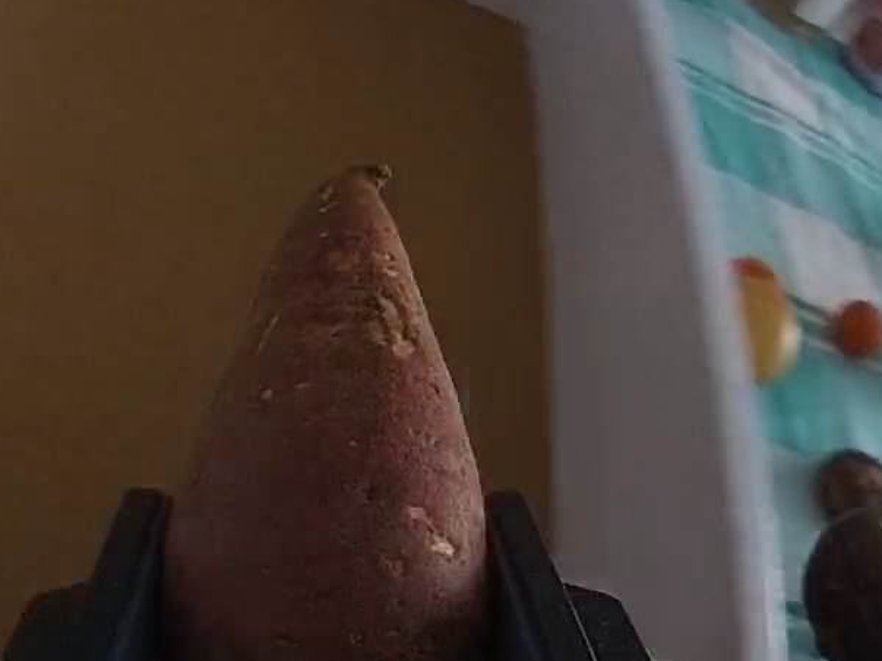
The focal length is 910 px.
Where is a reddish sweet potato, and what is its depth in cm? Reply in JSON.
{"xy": [325, 631], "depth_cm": 8.9}
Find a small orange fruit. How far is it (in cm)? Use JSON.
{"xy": [860, 334], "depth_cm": 40.7}
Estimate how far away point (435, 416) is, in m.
0.103
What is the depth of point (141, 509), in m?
0.109
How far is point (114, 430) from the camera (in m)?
0.266
